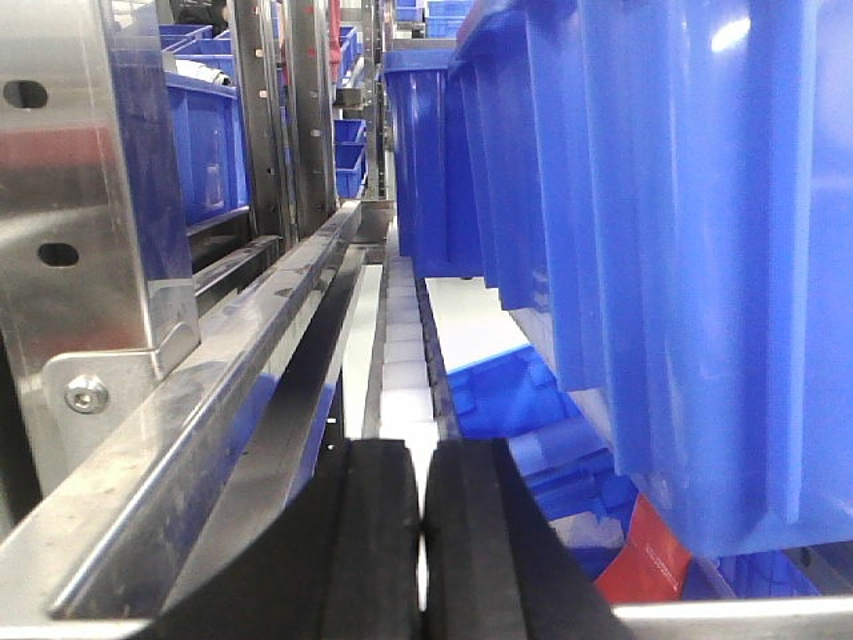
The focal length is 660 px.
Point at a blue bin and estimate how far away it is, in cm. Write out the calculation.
Pixel: (436, 210)
Opposite edges: (418, 51), (443, 275)
Apparent size = √((443 − 418)² + (275 − 51)²) = 225 px
True size ≈ 18.9 cm
Depth = focal length × true size ÷ apparent size = 660 × 18.9 ÷ 225 = 55.4 cm
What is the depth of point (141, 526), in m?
0.21
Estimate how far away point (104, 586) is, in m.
0.18
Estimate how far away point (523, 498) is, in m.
0.09
